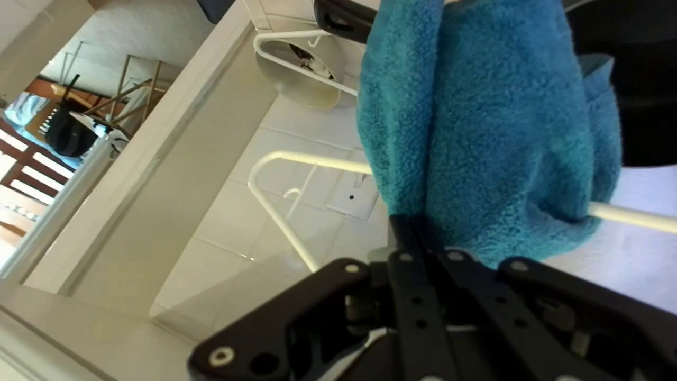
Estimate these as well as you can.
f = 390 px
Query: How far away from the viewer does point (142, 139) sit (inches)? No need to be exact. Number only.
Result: 29
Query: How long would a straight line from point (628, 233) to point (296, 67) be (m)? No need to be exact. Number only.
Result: 0.45
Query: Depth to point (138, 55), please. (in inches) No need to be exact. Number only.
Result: 132
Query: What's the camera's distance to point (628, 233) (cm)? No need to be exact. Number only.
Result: 35
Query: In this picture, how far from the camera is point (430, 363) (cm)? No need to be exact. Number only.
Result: 7
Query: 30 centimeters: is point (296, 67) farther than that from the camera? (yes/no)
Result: Yes.
